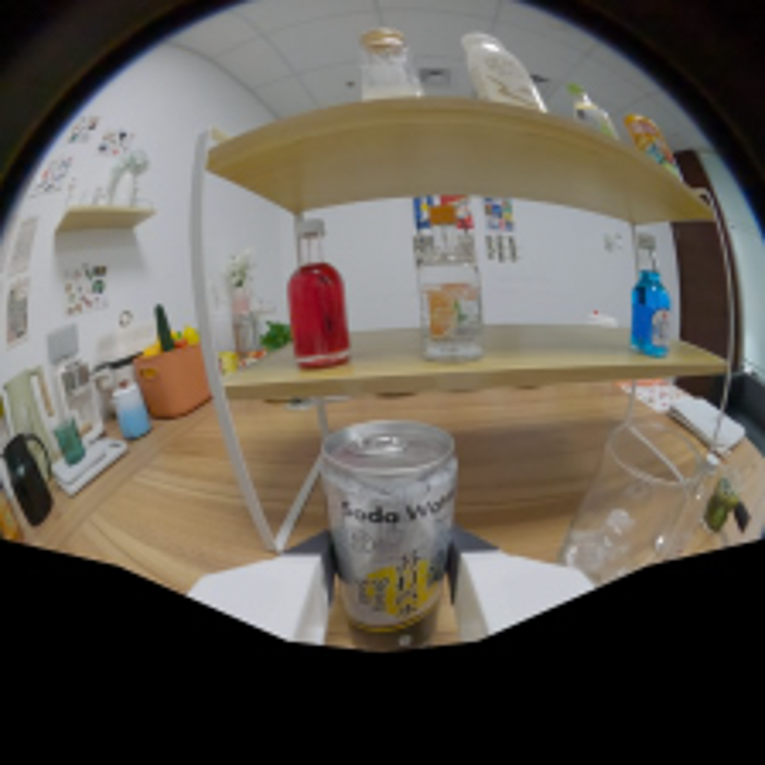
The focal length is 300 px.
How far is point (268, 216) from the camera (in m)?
1.661
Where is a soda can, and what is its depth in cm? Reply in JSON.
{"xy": [391, 527], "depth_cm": 9.2}
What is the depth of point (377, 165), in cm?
20.1
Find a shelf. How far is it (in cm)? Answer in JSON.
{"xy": [479, 356], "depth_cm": 17.9}
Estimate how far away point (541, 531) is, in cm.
21.8
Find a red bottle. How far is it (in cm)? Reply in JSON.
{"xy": [319, 312], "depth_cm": 17.7}
